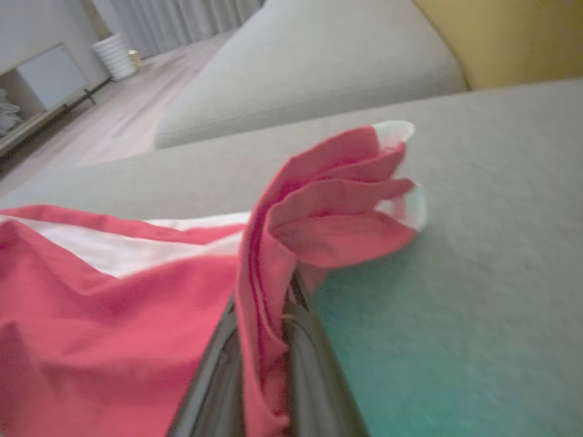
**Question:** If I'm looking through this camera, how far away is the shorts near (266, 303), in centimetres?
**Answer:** about 8.2 cm

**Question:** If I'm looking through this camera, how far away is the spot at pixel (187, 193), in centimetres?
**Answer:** about 26.7 cm

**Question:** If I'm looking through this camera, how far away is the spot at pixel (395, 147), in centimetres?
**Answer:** about 14.1 cm

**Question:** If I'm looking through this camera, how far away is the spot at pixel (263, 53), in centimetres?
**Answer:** about 62.3 cm

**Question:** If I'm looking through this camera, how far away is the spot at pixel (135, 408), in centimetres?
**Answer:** about 11.4 cm

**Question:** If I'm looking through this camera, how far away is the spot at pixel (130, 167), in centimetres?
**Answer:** about 36.7 cm

